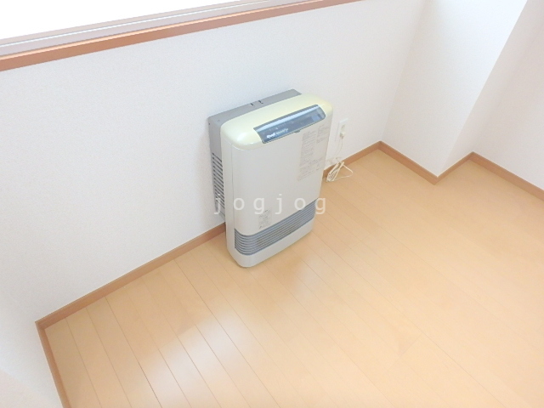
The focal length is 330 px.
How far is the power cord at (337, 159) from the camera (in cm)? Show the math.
Edges: (345, 120), (333, 181)
Actual size: about 35.4 cm
Size in the image = sqrt((345 - 333)^2 + (181 - 120)^2) = 62 px
Distance = focal length * actual size / size in the image = 330 * 35.4 / 62 = 188.4 cm
